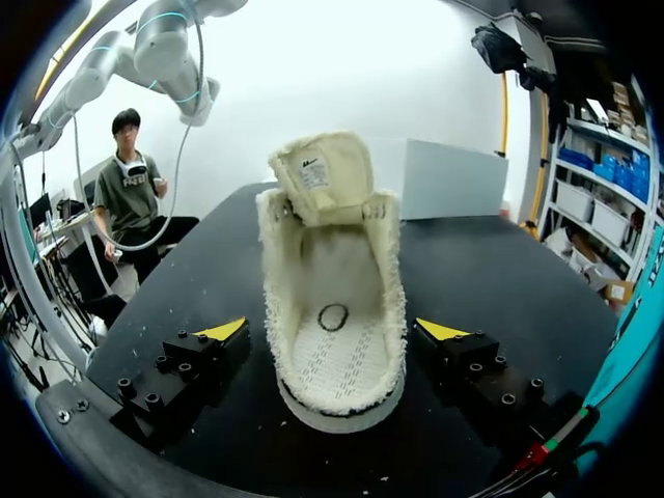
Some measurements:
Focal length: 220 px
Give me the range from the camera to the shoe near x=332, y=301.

Approx. 17.7 centimeters.

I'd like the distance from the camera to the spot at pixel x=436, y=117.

Approx. 106.8 centimeters.

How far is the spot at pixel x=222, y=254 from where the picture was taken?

Approx. 27.0 centimeters.

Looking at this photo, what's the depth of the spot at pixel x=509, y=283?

Approx. 19.9 centimeters.

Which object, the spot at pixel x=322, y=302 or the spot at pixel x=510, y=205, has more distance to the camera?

The spot at pixel x=510, y=205.

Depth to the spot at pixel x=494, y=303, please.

Approx. 17.6 centimeters.

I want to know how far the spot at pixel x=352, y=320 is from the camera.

Approx. 15.7 centimeters.

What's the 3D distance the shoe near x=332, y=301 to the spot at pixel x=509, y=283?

Approx. 21.5 centimeters.

